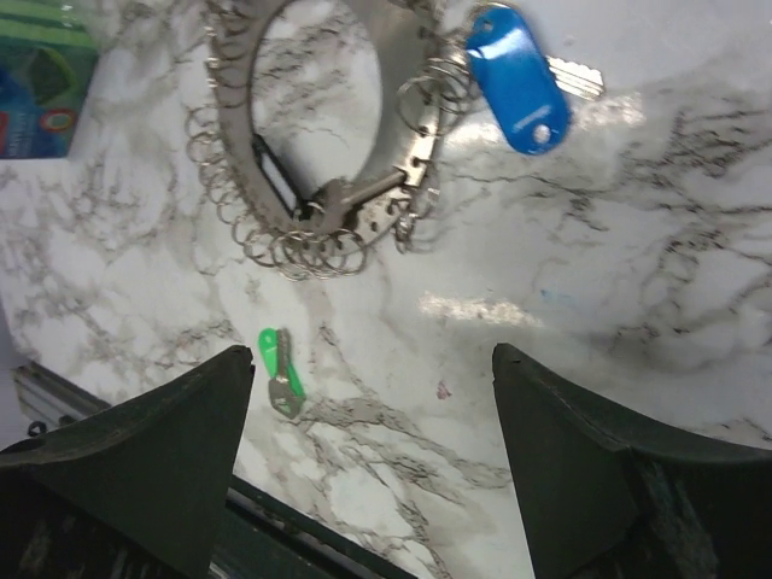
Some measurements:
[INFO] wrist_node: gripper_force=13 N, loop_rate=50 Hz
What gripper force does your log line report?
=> The log line reports a gripper force of 13 N.
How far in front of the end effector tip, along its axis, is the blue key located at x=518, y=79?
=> 6.8cm ahead.
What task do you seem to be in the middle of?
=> You seem to be handling or sorting tagged keys around a large metal key ring.
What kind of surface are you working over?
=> A white, grey-veined marble-look surface
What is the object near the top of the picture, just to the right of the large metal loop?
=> It is a key with a blue plastic tag.
